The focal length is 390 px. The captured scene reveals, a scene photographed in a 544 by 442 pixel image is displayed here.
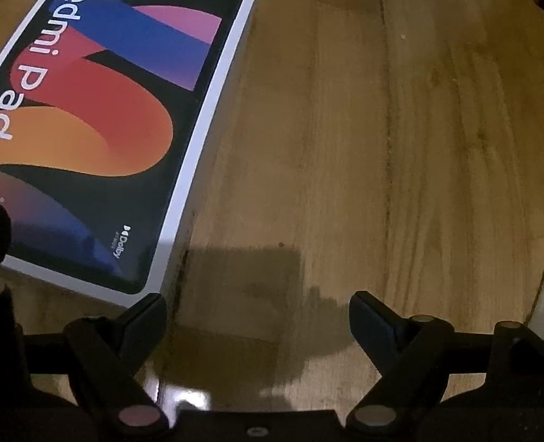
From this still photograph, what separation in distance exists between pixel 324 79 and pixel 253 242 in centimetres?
13.4

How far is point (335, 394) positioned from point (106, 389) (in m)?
0.172

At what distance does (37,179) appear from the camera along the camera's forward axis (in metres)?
0.190

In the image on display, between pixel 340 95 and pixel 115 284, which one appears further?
pixel 340 95

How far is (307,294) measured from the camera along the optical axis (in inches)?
8.72

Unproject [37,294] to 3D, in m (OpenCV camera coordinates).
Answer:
(-0.125, 0.040, 0.187)

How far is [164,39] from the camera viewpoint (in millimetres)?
232

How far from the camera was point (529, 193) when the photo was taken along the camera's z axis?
0.271 metres

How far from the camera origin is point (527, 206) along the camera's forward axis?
0.267 m

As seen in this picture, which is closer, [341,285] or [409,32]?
[341,285]

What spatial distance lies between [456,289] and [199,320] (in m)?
0.161

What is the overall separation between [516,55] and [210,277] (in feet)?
1.177

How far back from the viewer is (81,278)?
181 millimetres

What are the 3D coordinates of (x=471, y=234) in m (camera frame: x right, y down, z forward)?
(0.138, 0.010, 0.252)

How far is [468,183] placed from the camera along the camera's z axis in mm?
264

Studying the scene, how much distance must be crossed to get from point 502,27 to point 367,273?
0.315 meters

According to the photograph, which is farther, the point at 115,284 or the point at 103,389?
the point at 115,284

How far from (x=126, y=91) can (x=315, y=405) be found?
20.9 cm

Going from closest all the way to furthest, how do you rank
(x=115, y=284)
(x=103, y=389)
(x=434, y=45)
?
1. (x=103, y=389)
2. (x=115, y=284)
3. (x=434, y=45)

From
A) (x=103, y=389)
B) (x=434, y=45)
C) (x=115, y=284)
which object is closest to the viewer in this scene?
(x=103, y=389)

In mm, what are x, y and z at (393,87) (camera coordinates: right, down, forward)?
(92, -100, 282)

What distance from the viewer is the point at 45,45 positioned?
0.216 metres

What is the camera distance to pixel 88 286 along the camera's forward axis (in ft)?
0.591
